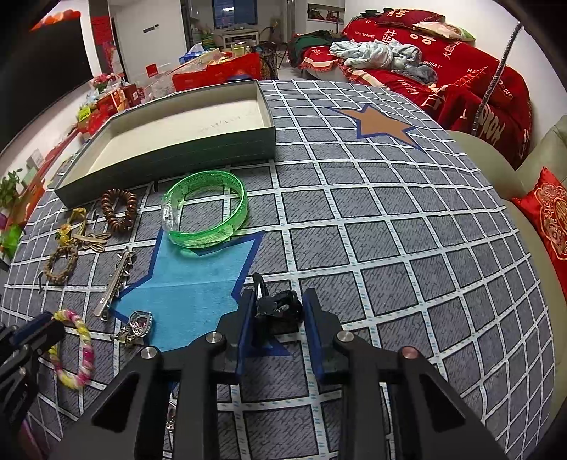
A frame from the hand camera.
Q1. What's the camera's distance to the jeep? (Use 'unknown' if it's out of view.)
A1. unknown

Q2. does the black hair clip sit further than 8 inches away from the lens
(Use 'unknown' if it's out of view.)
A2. No.

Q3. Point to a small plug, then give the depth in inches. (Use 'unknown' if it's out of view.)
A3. unknown

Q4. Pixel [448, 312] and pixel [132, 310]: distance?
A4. 9.0 inches.

